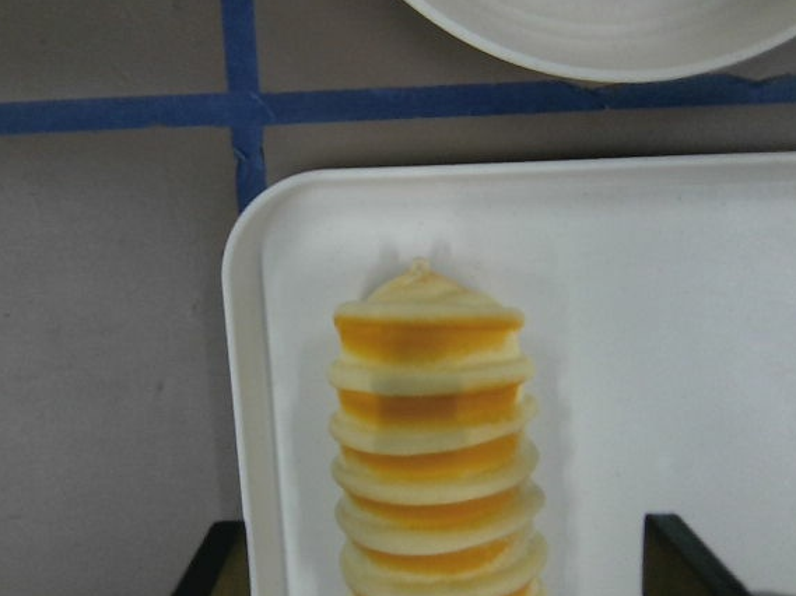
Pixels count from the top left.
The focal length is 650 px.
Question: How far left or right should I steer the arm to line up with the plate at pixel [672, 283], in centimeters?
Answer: Right: 8 centimeters.

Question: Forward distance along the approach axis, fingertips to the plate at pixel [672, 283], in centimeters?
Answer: Approximately 7 centimeters.

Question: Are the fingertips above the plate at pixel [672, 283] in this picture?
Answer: No.

